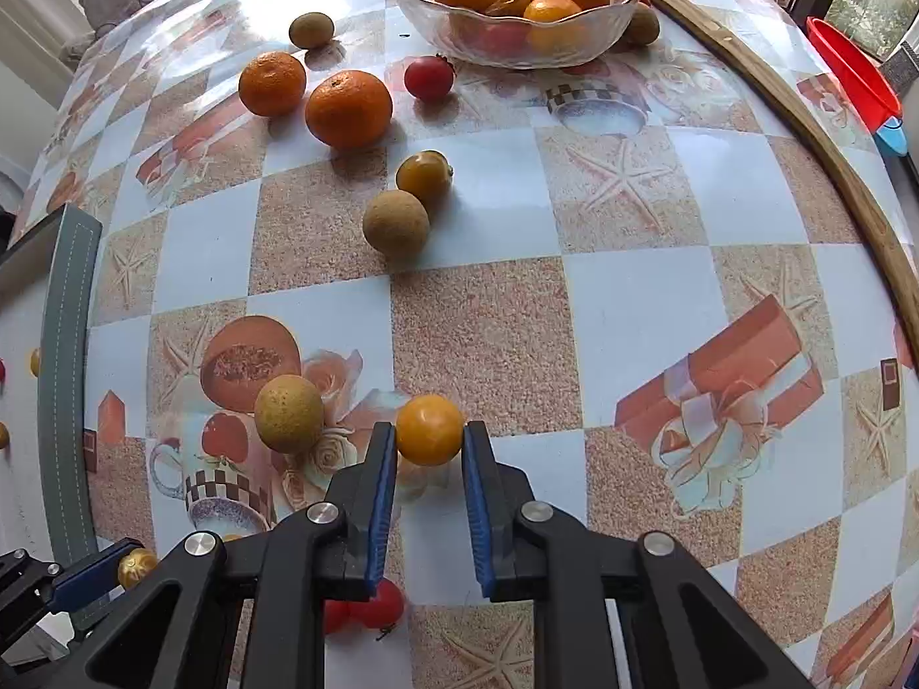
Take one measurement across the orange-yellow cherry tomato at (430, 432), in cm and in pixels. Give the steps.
Physical size ~ 2.2 cm
Edges: (430, 394), (430, 466)
Apparent size = 466 - 394 = 72 px
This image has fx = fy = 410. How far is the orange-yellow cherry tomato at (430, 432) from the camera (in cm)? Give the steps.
Distance from the camera = focal length * physical size / apparent size = 410 * 2.2 / 72 = 12.5 cm
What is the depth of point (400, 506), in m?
0.135
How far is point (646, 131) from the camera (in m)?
0.148
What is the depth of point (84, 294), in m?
0.189
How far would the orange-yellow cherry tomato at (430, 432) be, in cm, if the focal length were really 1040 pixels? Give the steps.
Distance from the camera = focal length * physical size / apparent size = 1040 * 2.2 / 72 = 31.8 cm
